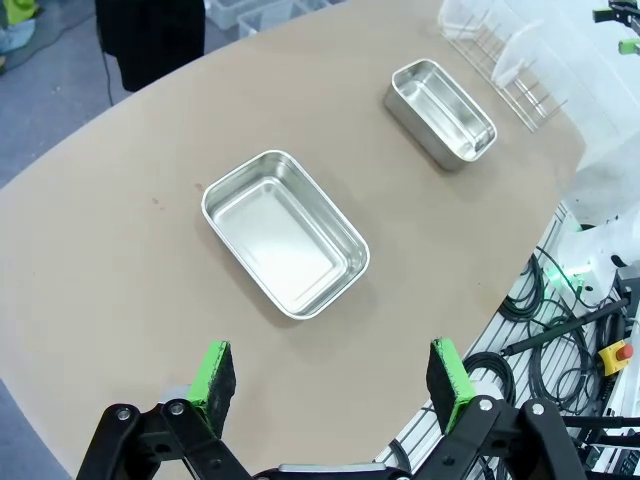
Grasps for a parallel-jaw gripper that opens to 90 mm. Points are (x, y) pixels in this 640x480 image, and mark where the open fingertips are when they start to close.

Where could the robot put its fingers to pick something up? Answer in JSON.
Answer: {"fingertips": [[303, 222], [328, 188]]}

